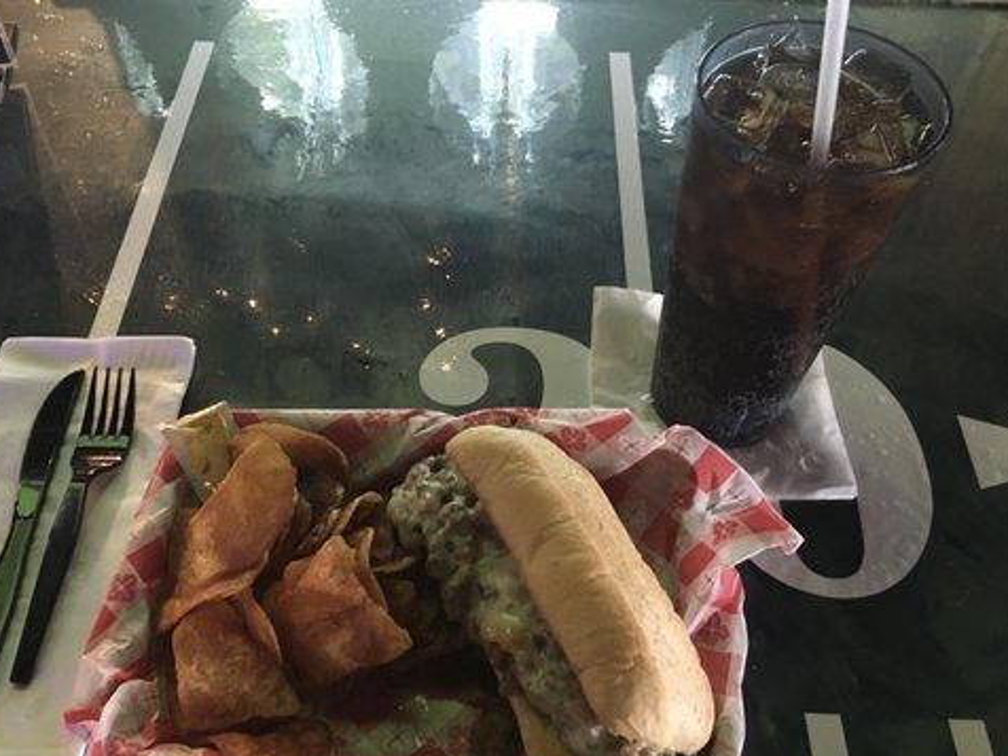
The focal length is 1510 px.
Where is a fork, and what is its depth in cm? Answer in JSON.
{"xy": [68, 522], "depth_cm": 69.5}
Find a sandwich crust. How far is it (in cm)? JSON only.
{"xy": [591, 587], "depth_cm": 59.0}
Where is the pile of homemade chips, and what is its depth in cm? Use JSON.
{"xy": [270, 591], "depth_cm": 63.8}
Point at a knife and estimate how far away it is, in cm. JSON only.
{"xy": [18, 545], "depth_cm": 68.8}
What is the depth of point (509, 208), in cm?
89.3
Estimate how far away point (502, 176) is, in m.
0.913
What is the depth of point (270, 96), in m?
0.968
